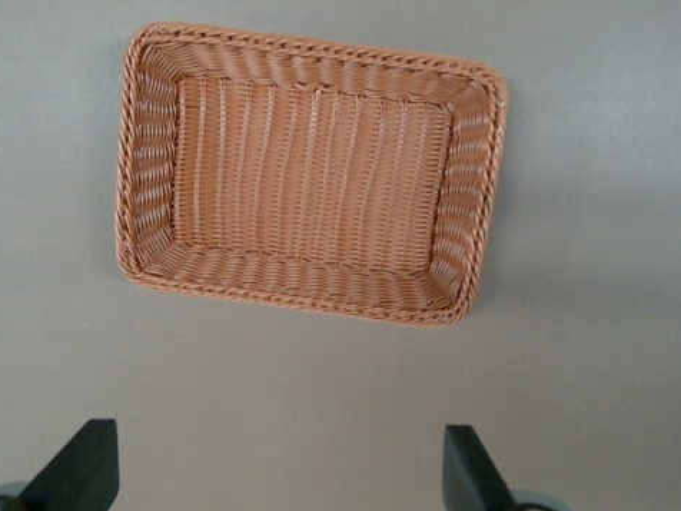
Of the surface at [172, 76] and the surface at [190, 367], which lies nearer to the camera? The surface at [172, 76]
Is the surface at [660, 480] or is the surface at [89, 432] the farther one from the camera? The surface at [660, 480]
Based on this photo, what's the distance between the surface at [172, 76] and the surface at [495, 225]? About 357 mm
In the actual world, the surface at [660, 480] is how far from the surface at [432, 490]? About 254 mm
Depth of the surface at [432, 490] from the viewer? About 642 mm
How far away from the viewer does the surface at [565, 175] sit? About 566 mm
For this image, determine the depth of the surface at [495, 225]. About 577 mm
